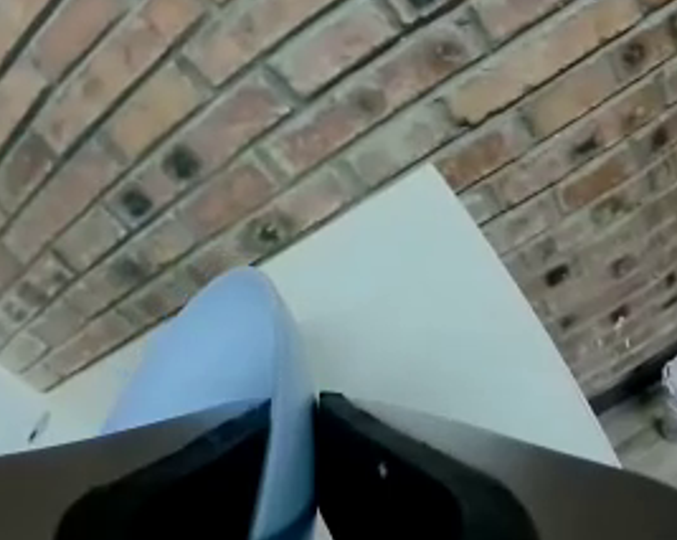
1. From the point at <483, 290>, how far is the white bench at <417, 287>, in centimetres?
I'd say 5.5 cm.
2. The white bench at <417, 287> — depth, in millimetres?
Depth: 312 mm.
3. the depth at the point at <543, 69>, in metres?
I'd estimate 0.332 m.
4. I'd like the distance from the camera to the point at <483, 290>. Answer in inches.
10.8 in.
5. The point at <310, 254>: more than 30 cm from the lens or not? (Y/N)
Y.
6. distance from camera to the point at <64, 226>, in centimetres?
I'd say 40.3 cm.
